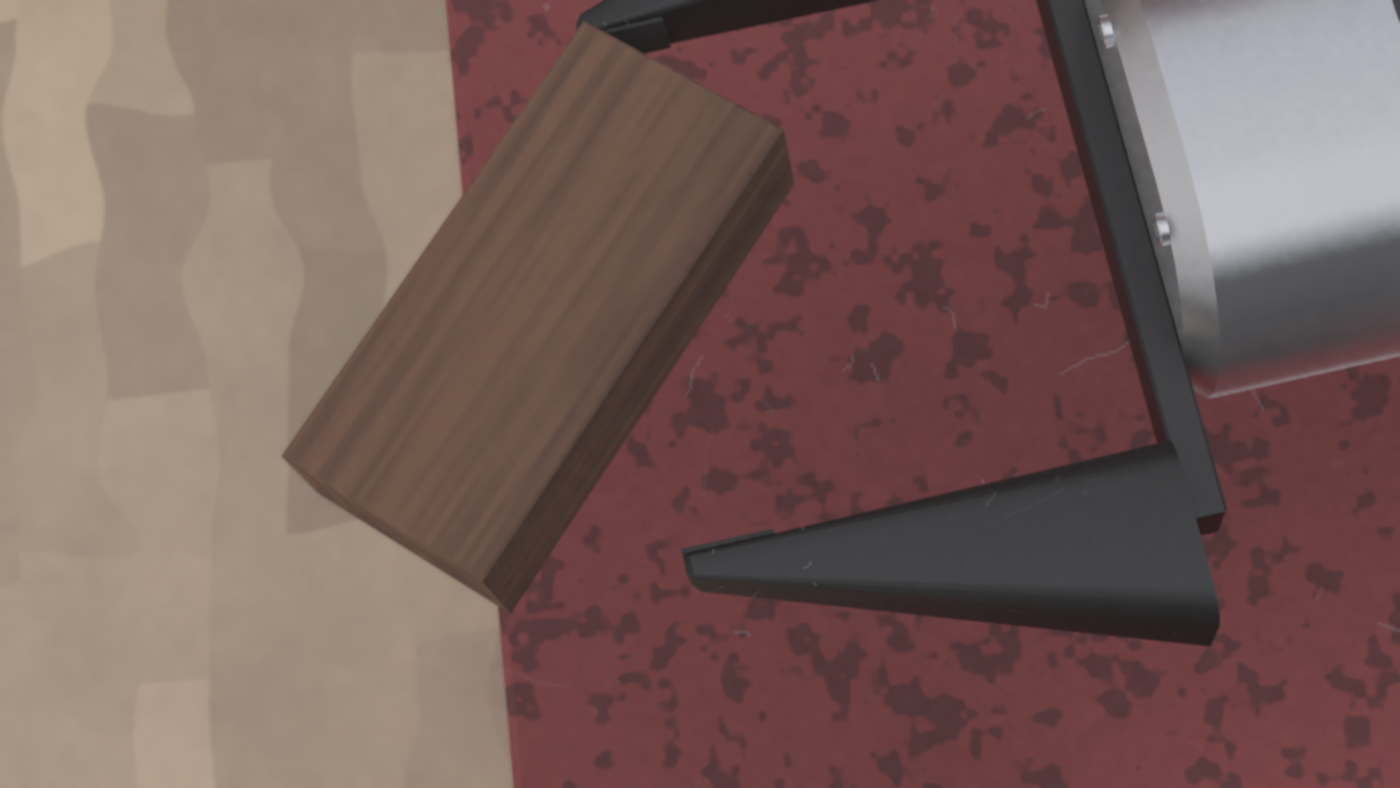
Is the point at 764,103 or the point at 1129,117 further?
the point at 764,103

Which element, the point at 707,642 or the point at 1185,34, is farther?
the point at 707,642

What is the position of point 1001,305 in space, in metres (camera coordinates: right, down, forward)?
(0.064, -0.019, 0.504)

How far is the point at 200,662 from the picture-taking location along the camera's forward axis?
117.8 centimetres

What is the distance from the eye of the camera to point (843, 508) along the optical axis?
495 mm

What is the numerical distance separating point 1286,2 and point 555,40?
0.198 metres

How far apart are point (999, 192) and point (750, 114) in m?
0.138

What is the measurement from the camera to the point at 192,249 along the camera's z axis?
1221mm

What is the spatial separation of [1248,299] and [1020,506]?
4.6 cm

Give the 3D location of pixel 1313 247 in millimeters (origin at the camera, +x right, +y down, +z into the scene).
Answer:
(91, -22, 353)

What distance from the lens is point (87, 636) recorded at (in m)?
1.181

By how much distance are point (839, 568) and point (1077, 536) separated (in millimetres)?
36

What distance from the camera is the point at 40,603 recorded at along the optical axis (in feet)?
3.886

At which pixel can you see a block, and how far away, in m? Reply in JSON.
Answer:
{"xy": [545, 314], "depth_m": 0.376}

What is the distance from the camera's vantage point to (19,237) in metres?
1.222

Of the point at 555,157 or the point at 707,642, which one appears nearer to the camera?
the point at 555,157

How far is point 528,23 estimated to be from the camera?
20.34 inches

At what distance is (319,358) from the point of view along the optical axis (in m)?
1.209
